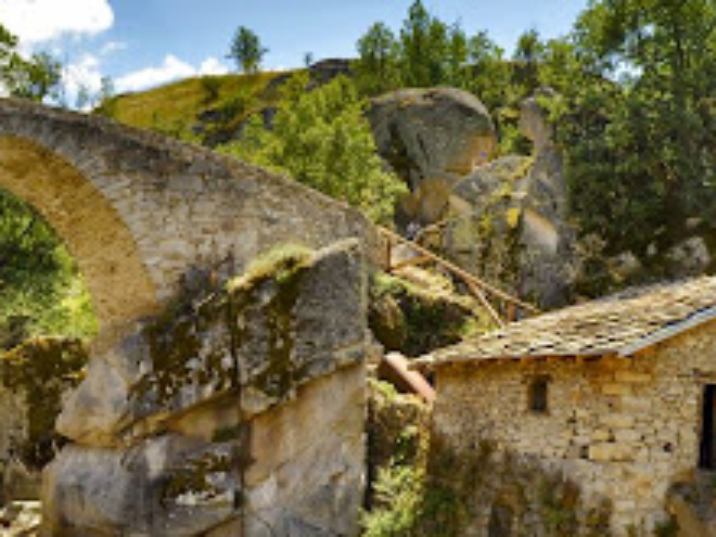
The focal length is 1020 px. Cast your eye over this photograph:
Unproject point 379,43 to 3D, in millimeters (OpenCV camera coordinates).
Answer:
(1036, -10248, 47185)

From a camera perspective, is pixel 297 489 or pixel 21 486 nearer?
pixel 297 489

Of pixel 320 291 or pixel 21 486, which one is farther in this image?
pixel 21 486

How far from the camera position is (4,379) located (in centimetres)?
2023

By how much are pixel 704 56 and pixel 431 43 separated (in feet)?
80.7

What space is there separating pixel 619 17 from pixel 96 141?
40.4ft

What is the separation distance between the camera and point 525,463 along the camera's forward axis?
12712mm

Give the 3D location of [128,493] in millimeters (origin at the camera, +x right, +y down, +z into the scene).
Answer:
(-3700, 3652, 16652)

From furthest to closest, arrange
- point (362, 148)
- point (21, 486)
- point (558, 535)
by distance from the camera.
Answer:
point (362, 148) → point (21, 486) → point (558, 535)

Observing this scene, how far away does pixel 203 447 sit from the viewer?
16626 mm

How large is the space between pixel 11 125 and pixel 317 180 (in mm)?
10739

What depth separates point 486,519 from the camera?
13.3m

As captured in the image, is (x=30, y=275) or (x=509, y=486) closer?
(x=509, y=486)

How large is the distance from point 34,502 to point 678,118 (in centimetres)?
1499

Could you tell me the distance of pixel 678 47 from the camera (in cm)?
2212

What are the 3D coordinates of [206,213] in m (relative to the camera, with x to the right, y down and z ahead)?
(-2.57, -0.94, 17.73)

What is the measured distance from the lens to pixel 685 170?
21121 mm

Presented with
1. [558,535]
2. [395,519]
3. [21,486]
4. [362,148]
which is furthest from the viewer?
[362,148]

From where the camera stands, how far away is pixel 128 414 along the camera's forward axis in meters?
17.2

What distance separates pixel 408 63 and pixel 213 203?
95.1ft

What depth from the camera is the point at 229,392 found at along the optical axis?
16.7 metres

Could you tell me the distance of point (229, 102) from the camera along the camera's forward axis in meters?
55.6

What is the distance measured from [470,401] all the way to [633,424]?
9.70 ft
